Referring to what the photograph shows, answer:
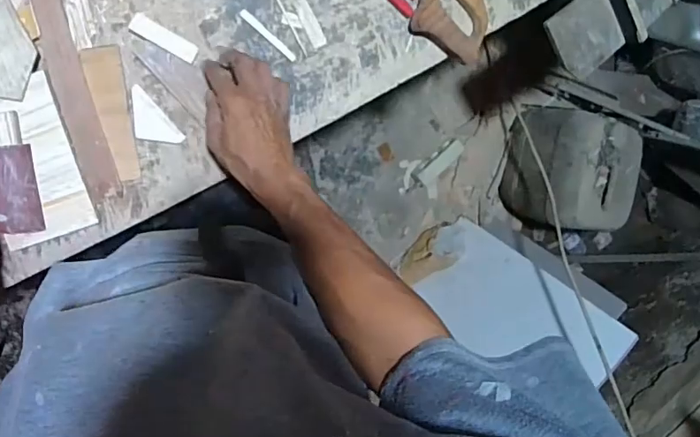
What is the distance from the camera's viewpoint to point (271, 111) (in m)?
0.535

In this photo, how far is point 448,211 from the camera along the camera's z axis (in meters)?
1.659

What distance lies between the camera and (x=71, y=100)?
1.742 feet

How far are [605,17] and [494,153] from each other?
2.767ft

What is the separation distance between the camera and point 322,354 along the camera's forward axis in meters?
0.428

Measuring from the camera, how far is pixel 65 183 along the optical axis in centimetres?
54.0

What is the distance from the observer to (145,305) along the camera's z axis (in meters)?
0.353

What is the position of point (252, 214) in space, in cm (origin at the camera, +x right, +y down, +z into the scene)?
(-11.1, -0.4, 61.8)

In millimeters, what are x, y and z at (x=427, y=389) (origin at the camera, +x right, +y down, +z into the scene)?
(60, 124, 379)

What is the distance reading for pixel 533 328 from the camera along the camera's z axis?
125.9 centimetres

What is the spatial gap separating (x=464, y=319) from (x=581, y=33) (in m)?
0.821

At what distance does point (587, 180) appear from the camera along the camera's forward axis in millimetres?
1308

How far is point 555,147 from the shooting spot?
1.414 metres

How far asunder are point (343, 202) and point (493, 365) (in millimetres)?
1149

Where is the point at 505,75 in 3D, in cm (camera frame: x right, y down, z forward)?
(50.1, -42.1, 161.2)
